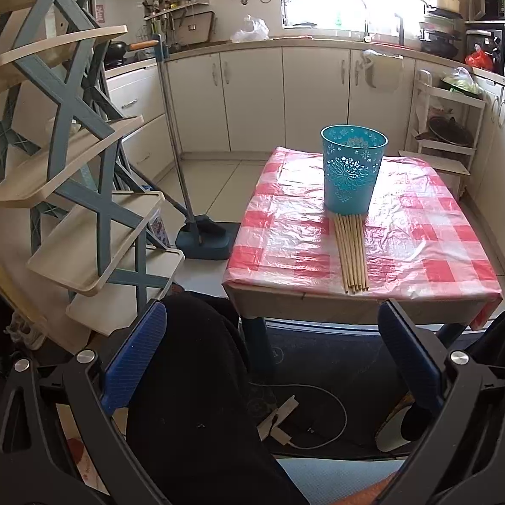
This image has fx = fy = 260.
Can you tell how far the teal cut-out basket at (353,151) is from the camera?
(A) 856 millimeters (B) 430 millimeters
B
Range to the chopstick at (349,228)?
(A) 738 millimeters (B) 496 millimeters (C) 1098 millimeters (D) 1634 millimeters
B
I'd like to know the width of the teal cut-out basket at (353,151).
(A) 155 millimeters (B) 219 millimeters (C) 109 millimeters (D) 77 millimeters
C
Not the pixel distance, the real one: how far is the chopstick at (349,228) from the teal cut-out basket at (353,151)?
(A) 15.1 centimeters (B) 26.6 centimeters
A
